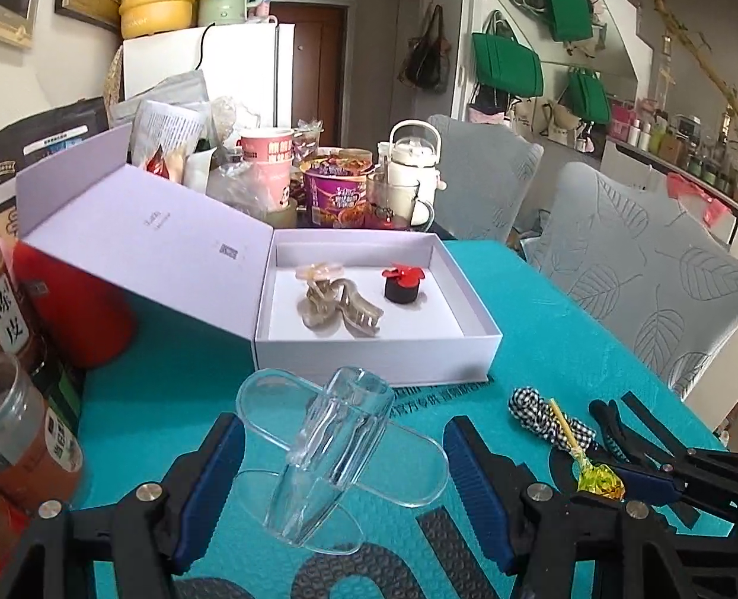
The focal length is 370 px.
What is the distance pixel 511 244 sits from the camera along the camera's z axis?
1.991 meters

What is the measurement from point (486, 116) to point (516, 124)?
0.292 m

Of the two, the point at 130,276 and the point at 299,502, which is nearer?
the point at 299,502

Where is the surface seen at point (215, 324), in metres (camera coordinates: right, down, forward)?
(-0.119, 0.019, 0.264)

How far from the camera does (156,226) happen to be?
0.307 m

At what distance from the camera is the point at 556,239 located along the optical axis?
61.8 centimetres

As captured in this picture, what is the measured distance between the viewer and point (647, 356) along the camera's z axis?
0.461 m

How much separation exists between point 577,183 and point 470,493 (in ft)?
2.199

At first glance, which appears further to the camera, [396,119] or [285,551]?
[396,119]

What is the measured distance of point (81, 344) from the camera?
278 mm

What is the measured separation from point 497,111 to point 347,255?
1799mm

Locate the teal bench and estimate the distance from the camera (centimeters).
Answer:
(176, 373), 30.9 centimeters

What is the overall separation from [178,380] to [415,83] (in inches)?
91.72

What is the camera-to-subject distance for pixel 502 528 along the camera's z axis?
6.5 cm

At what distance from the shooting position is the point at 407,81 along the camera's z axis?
2115 millimetres

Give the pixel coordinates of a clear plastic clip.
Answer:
(336,459)

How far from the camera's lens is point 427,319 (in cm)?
41.9

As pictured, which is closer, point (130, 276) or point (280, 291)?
point (130, 276)

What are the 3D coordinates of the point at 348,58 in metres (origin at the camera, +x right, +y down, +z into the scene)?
(-0.159, -2.551, 3.234)
